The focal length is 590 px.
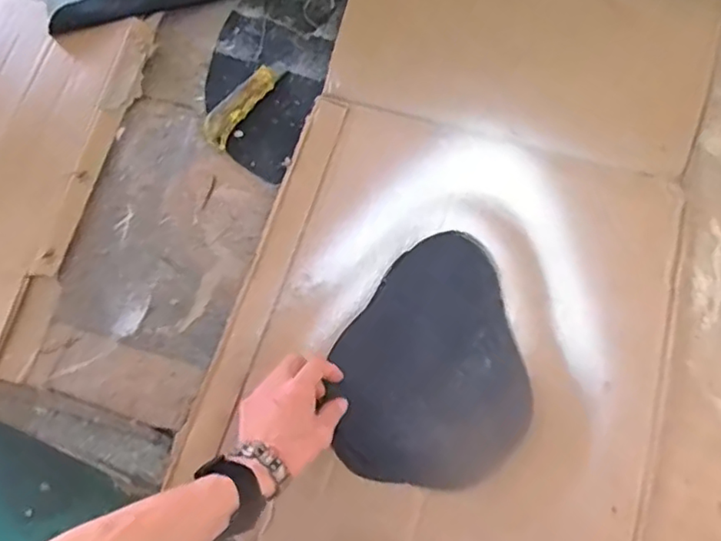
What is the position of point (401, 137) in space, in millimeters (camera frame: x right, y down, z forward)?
(51, -166, 740)

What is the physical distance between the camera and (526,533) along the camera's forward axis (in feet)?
1.98

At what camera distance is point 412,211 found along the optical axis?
71.0cm

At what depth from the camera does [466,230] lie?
70.5cm

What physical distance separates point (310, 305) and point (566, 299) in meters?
0.29

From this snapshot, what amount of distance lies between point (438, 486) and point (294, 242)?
31.5 centimetres

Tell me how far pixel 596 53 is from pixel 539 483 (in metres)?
0.52

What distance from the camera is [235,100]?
0.75 metres

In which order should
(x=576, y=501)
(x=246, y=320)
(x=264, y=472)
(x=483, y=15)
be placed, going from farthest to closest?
(x=483, y=15)
(x=246, y=320)
(x=576, y=501)
(x=264, y=472)

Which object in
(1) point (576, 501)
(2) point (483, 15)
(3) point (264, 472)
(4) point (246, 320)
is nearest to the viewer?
(3) point (264, 472)

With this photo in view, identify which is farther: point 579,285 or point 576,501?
point 579,285

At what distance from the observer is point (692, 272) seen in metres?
0.68

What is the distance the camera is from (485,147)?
731mm

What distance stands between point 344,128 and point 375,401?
342 mm

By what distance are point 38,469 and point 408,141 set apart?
1.40 meters

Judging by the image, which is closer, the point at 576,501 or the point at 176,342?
the point at 576,501

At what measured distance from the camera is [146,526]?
42.2 centimetres

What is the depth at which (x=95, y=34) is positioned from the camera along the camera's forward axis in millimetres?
779

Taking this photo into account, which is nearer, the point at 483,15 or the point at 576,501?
the point at 576,501

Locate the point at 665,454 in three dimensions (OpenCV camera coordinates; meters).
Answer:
(0.313, 0.189, 0.609)

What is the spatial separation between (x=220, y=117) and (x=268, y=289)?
0.23 meters

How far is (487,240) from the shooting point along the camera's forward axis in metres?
0.70

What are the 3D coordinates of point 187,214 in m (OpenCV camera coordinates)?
(-0.209, -0.067, 0.717)
